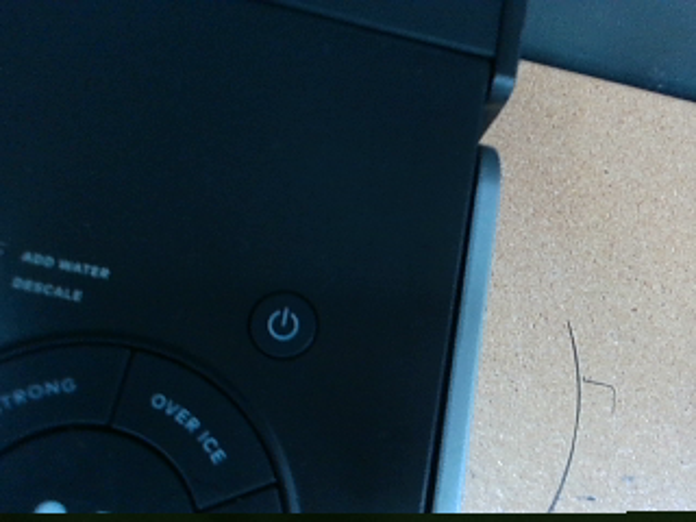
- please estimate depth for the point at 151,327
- Approximately 4.5 in.
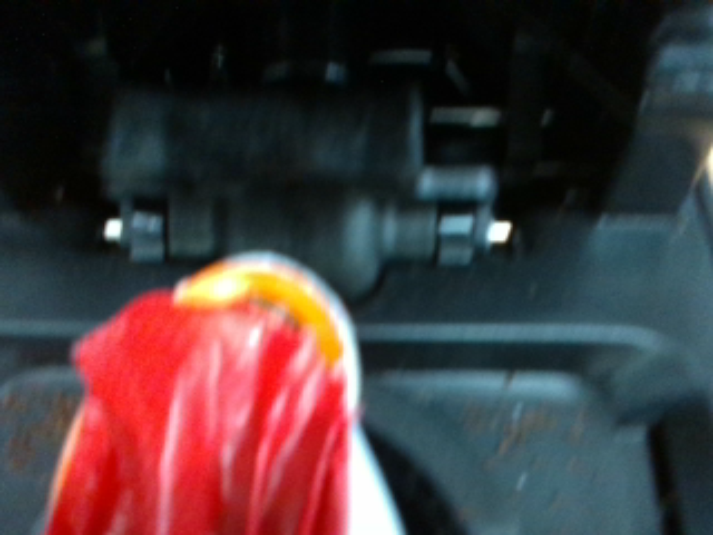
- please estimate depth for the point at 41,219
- Approximately 3.9 in.
